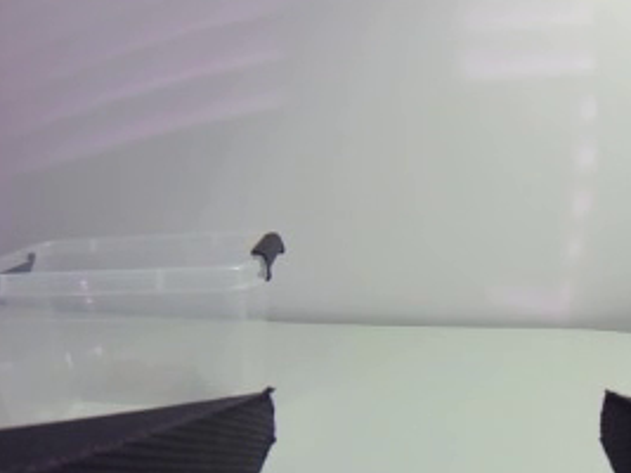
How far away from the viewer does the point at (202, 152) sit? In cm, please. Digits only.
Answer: 85.7
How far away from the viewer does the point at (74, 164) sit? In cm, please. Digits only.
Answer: 92.9
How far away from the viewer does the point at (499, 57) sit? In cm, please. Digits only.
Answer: 71.7
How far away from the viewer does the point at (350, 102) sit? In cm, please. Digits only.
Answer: 78.3
